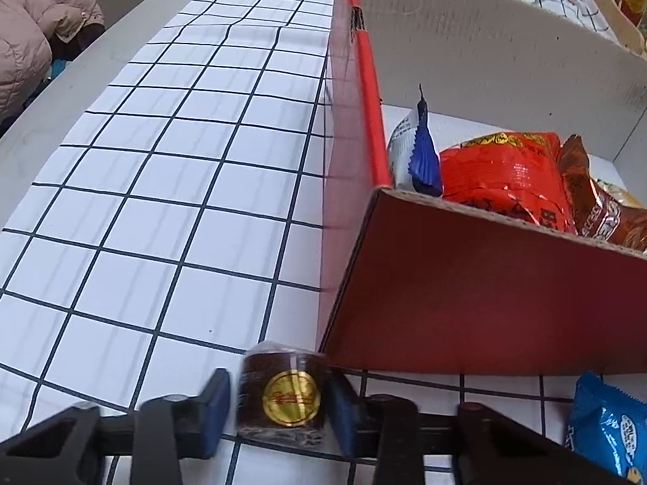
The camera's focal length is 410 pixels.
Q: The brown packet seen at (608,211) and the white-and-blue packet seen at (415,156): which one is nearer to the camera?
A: the white-and-blue packet
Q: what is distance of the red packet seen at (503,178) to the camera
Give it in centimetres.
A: 14.7 cm
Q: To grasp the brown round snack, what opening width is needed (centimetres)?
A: 2.8 cm
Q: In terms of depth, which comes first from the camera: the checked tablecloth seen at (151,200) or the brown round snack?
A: the brown round snack
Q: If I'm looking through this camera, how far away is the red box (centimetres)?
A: 11.8 cm
